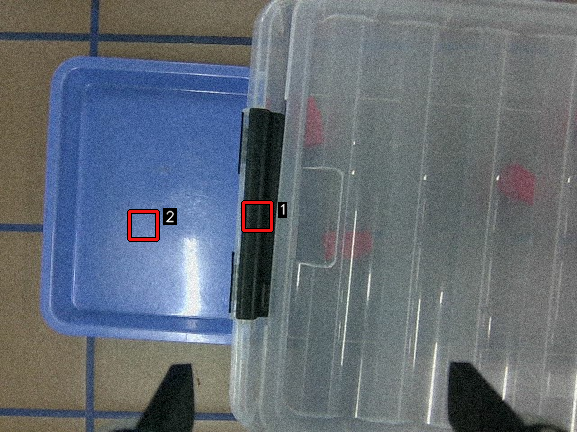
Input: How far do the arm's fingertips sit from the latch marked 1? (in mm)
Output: 203
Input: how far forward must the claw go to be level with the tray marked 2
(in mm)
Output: 363
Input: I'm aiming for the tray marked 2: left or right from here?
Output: left
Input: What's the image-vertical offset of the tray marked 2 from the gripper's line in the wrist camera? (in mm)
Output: up: 10
